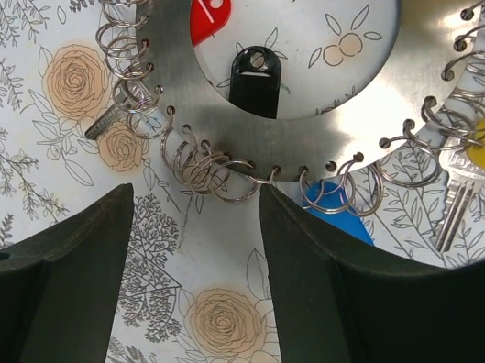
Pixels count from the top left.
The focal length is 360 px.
Suppose the yellow tag seen at 476,157 stays put and the blue tag seen at 346,221 gets nudged away from it. Seen from the camera, does the blue tag seen at 346,221 slide left or right? Left
Which sits closer to the frame's right border: the yellow tag seen at 476,157 or the red tag seen at 211,3? The yellow tag
With image x growing to the right, if the target is the red tag seen at 211,3 and the gripper is at the blue tag seen at 346,221, is the error (target x minus gripper x) positive or negative? Negative
In a top-to-bottom list of what's in the photo, would the blue tag seen at 346,221 be placed ahead of the red tag seen at 211,3? No
